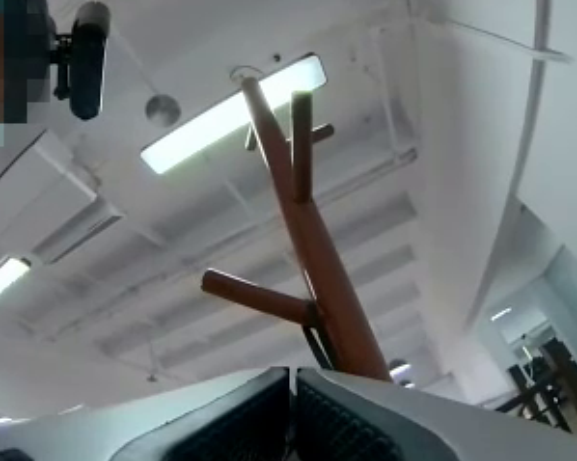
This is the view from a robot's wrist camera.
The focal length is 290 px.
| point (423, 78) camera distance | 2.0 m |
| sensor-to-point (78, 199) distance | 1.6 m |
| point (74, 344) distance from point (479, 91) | 5.8 m |
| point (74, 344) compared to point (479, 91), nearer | point (479, 91) |
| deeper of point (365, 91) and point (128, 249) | point (128, 249) |
